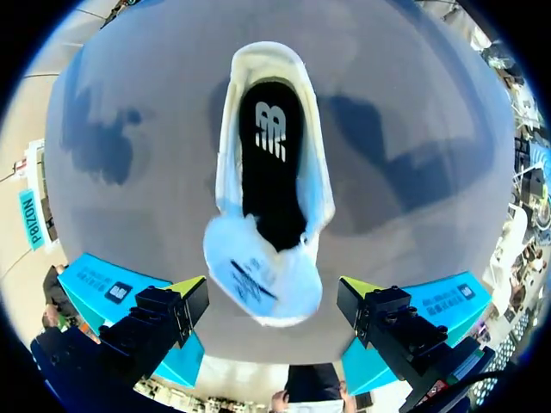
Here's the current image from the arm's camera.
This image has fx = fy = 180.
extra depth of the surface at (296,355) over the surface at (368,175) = 6 in
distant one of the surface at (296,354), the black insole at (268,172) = the surface at (296,354)
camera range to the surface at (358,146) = 8 in
